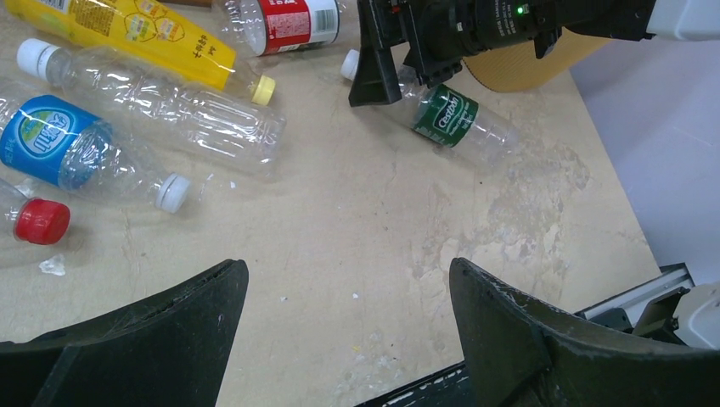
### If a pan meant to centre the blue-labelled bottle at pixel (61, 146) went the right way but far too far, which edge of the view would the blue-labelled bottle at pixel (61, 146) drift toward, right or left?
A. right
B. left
A. right

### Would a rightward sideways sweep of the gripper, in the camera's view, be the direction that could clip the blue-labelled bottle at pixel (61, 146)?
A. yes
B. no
B. no

